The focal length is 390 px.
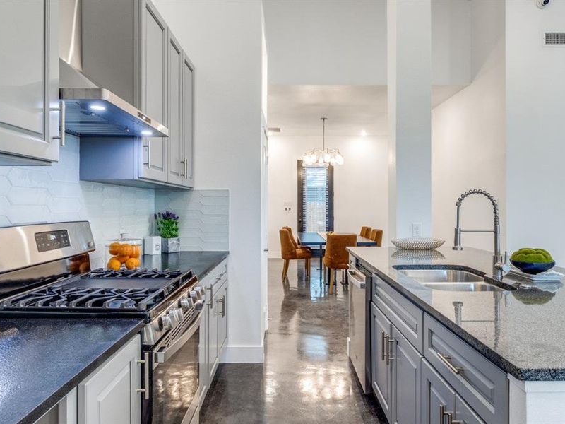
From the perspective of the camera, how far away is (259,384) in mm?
2825

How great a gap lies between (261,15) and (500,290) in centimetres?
283

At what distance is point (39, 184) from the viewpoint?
1.83 m

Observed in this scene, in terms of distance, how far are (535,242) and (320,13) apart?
4019 millimetres

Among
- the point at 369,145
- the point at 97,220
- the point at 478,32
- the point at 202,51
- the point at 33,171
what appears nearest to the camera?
the point at 33,171

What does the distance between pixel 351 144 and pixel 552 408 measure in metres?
8.90

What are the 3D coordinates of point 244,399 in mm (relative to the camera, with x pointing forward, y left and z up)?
(2596, 253, -1259)

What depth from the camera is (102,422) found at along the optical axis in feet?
3.36

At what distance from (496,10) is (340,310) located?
13.7ft

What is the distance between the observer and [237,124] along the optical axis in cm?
327

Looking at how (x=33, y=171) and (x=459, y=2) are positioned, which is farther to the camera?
(x=459, y=2)

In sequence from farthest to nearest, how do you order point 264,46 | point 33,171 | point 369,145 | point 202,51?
point 369,145, point 264,46, point 202,51, point 33,171

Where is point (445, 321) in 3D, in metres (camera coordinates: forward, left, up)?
(1.20, -0.51, -0.34)

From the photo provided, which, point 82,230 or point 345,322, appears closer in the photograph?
point 82,230

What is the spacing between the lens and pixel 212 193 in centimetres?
327

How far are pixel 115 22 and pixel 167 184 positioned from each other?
1.00 m

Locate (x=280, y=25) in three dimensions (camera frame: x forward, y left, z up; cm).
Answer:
(531, 2, 256)

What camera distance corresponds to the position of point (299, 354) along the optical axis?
11.1 feet

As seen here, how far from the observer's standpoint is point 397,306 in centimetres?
186

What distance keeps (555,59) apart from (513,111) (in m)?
0.78

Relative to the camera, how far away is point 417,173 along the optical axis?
11.2 ft

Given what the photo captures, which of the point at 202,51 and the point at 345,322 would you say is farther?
the point at 345,322

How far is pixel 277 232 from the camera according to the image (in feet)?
30.9
